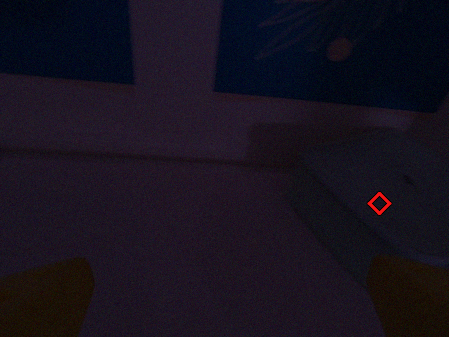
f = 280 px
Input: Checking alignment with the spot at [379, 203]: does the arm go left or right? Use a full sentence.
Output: To bring the tool in line with the spot at [379, 203], nudge it right.
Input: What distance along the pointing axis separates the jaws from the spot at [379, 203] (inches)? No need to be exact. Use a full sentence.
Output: Depth-wise, along the approach, the spot at [379, 203] lies in front of the fingers by 9 inches.
